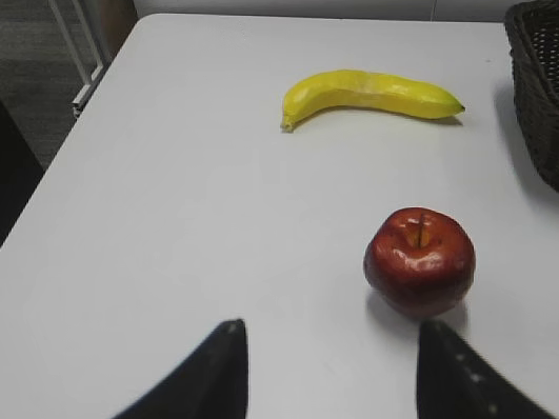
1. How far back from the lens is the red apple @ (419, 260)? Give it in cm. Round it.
Close to 33 cm.
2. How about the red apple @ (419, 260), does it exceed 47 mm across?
yes
